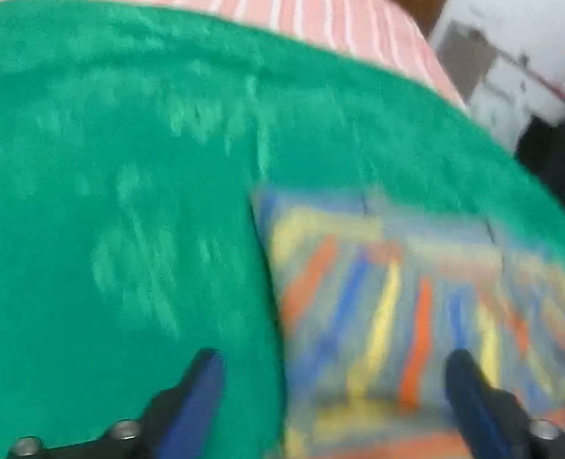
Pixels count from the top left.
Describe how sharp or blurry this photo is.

Blurry, with little fine detail

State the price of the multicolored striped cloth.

I can't tell its price from the photo.

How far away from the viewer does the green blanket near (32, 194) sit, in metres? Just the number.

0.216

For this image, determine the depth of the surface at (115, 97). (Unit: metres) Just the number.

0.350

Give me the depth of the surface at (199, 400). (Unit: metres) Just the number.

0.094

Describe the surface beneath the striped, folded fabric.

It lies on a green, soft-looking cloth.

